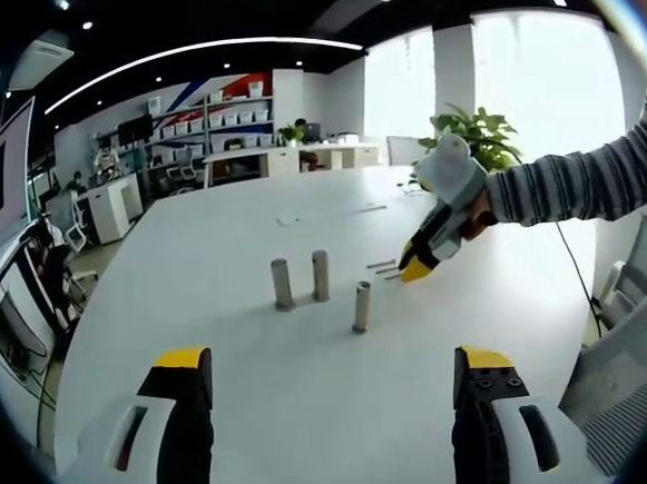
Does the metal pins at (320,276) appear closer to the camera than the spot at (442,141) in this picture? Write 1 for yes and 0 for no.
0
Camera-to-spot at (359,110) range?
Roughly 418.4 cm
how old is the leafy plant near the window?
Can't tell the plant's age from a photo.
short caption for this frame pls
Handheld gripper reaching over upright cylinders in an office
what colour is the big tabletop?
White
